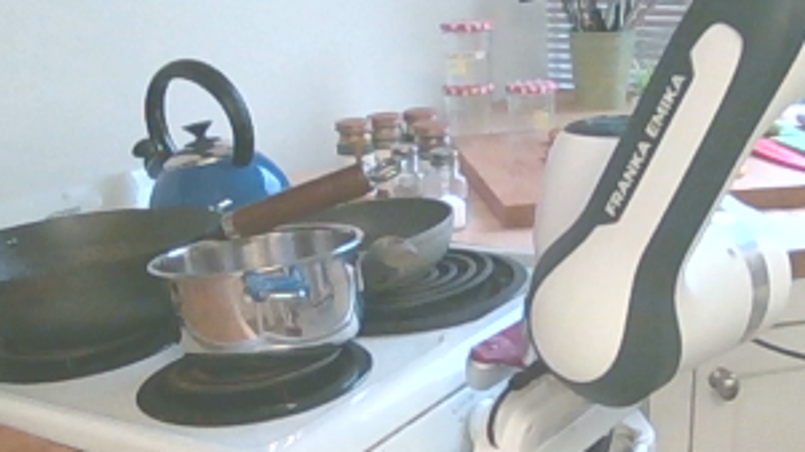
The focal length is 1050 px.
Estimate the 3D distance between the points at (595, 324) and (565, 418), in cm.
18.7
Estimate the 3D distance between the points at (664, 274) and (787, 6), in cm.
14.4
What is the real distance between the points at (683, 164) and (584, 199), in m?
0.137
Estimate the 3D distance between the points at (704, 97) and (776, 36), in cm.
4.5
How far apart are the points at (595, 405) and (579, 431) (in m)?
0.024
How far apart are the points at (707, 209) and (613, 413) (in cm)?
30.7
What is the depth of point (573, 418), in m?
0.766
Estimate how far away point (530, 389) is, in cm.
72.2
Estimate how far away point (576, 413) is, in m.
0.770
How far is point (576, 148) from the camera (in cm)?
66.9
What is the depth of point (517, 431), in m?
0.703
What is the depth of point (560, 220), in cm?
68.6
